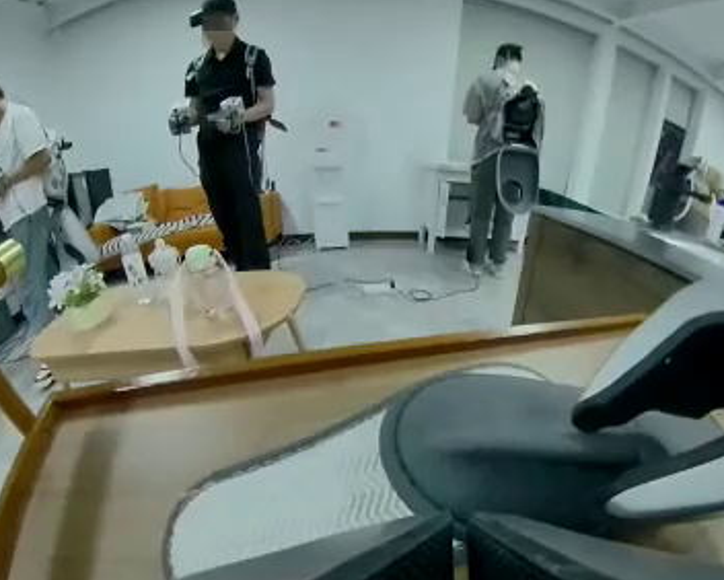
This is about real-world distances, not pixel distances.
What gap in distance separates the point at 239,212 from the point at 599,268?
166.1cm

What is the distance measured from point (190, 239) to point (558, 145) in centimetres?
364.5

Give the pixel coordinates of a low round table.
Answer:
(161, 330)

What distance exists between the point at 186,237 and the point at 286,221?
0.94m

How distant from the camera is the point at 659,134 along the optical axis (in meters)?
2.61

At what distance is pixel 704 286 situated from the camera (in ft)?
0.30

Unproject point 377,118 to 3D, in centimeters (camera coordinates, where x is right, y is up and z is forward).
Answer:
(7.8, 157.3, 284.0)

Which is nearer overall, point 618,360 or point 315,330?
point 618,360

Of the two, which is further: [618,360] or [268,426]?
[268,426]

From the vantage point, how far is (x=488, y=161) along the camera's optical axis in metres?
2.01

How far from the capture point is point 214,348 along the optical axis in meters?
0.76

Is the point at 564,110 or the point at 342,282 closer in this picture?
the point at 342,282

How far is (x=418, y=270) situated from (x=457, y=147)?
4.771 ft

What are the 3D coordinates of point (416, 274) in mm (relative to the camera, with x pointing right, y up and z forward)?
(393, 121, 2307)

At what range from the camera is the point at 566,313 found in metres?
0.51

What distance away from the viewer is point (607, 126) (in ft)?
9.20

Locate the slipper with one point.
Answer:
[488, 451]

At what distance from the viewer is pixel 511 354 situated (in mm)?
251

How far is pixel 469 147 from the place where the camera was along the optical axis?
2.93m
